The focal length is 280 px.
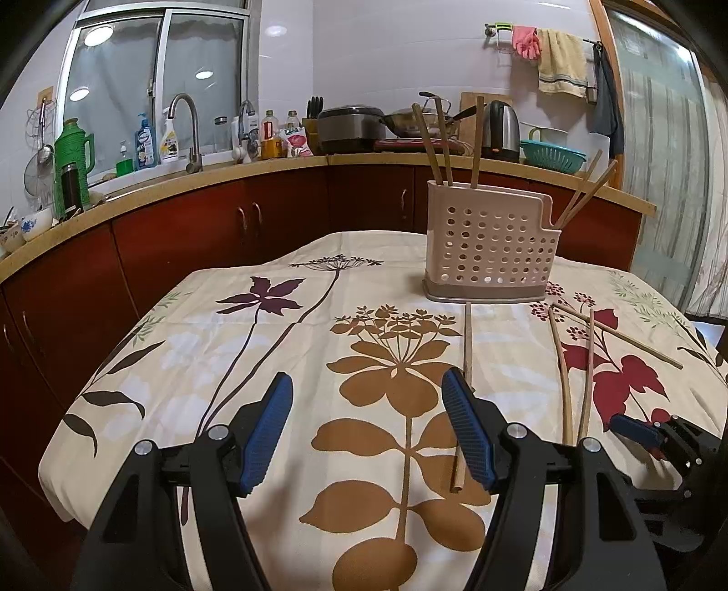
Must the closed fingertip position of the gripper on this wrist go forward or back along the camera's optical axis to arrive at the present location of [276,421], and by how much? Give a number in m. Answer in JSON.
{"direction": "back", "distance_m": 0.034}

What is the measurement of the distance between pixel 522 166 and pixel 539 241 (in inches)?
18.86

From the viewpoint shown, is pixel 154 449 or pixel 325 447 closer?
pixel 154 449

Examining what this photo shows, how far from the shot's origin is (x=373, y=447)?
178 mm

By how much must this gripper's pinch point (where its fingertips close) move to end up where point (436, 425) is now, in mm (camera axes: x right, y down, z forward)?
(53, 55, 60)

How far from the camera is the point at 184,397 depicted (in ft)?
0.684

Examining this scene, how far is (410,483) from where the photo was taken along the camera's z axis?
5.99 inches

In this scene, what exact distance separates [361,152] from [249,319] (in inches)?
38.64

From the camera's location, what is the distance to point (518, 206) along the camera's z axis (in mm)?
277

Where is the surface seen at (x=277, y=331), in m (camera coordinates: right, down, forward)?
(-0.099, 0.029, 0.299)

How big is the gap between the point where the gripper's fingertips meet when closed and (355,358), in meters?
0.133

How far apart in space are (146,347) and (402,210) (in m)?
0.831

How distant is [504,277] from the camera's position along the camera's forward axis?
326mm

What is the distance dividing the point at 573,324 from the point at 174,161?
1.436 meters

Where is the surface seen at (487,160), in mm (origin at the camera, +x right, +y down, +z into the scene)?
(344, -412, 658)

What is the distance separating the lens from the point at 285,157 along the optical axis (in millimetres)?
1112

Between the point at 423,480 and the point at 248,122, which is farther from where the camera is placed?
the point at 248,122

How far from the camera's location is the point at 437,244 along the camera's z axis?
318mm

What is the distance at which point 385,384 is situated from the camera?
0.757 feet

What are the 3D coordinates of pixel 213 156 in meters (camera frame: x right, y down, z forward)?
(-0.719, -0.706, 1.033)

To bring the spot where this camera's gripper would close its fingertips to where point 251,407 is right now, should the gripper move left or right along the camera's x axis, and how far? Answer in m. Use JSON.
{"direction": "left", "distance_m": 0.041}

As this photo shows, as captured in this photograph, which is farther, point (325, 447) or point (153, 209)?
point (153, 209)

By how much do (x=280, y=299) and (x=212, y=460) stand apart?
1.031 ft

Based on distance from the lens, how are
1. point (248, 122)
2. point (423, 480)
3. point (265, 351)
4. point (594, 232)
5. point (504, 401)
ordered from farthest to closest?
point (248, 122), point (594, 232), point (265, 351), point (504, 401), point (423, 480)

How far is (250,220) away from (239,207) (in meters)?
0.058

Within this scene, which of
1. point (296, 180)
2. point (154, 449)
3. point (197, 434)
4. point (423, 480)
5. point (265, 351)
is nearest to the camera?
point (154, 449)

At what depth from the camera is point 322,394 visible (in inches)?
8.71
